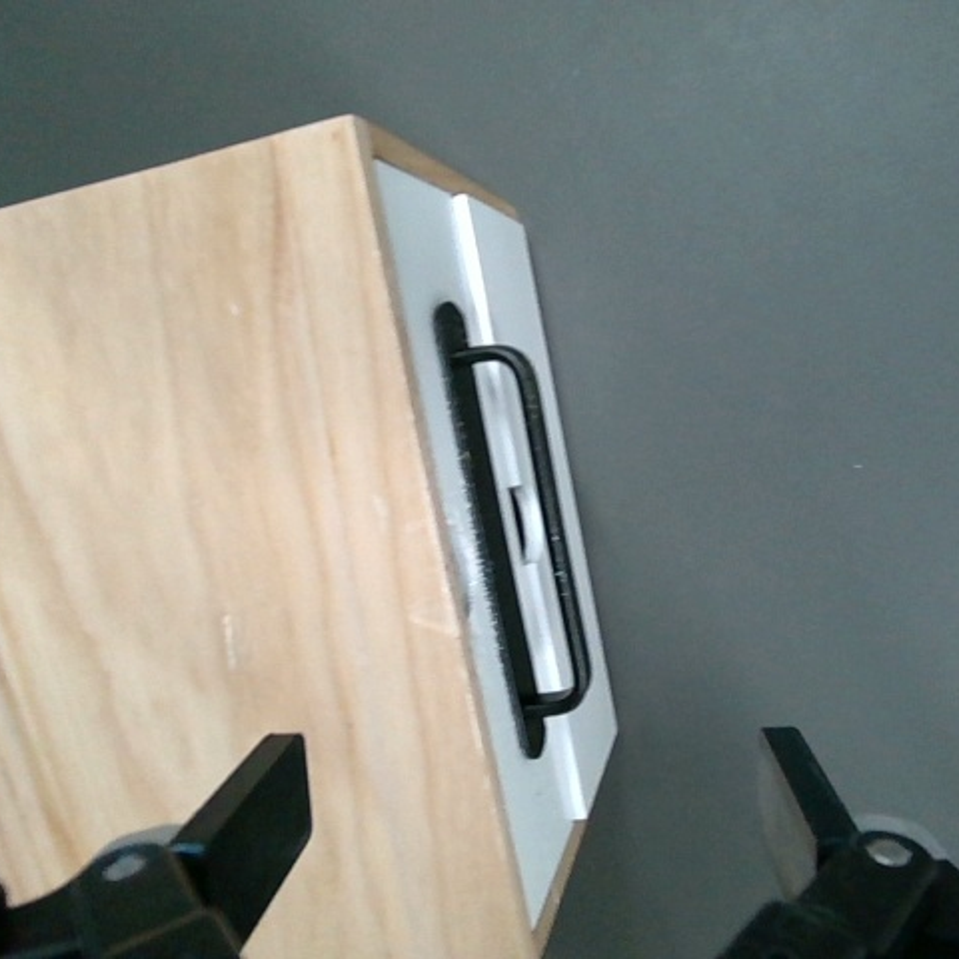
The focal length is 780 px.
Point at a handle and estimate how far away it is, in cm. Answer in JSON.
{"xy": [536, 704], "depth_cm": 35.4}
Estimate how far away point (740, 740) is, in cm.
50.1
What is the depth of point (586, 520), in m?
0.496
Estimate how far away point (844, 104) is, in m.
0.425
